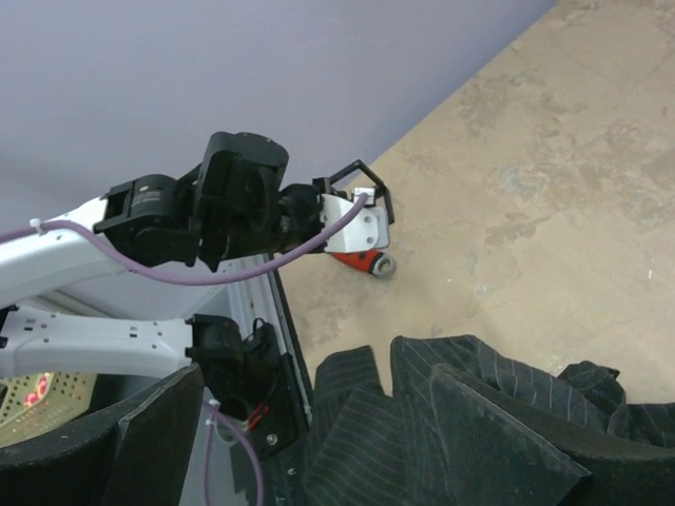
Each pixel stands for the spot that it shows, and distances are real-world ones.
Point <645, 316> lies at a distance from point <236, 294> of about 609mm.
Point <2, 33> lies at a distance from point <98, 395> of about 682mm.
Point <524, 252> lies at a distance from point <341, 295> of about 256mm.
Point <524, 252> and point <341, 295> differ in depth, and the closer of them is point <524, 252>.
